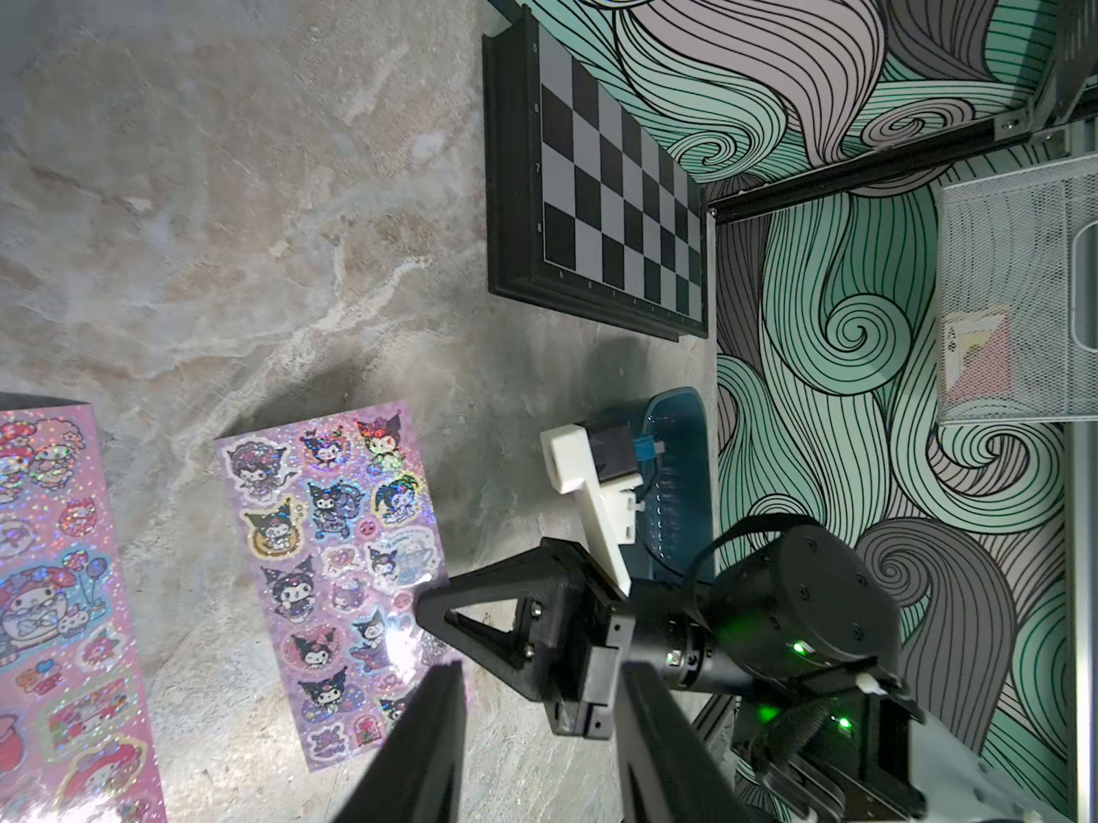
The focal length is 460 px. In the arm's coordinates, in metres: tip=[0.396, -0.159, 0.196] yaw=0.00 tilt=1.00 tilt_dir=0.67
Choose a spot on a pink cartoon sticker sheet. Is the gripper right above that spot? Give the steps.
Pink cartoon sticker sheet: pixel (22, 735)
Where the gripper would land: (248, 564)
Error right in the image ≈ -0.062 m
Error up in the image ≈ -0.050 m
Image right, in the arm's axes = (cos(yaw), sin(yaw)) = (cos(0.00), sin(0.00)) = (1.000, 0.000)
Image up, in the arm's axes = (-sin(yaw), cos(yaw)) = (0.000, 1.000)
Move = error right * image right + error up * image up = -0.062 * (1.000, 0.000) + (-0.050) * (0.000, 1.000) = (-0.062, -0.050) m
Target = tip + move = (0.396, -0.159) + (-0.062, -0.050) = (0.334, -0.209) m
Distance to move = sqrt((-0.062)^2 + (-0.050)^2) = 0.080 m
Lined up (within 0.02 m)? 0.080 >= 0.02, so no
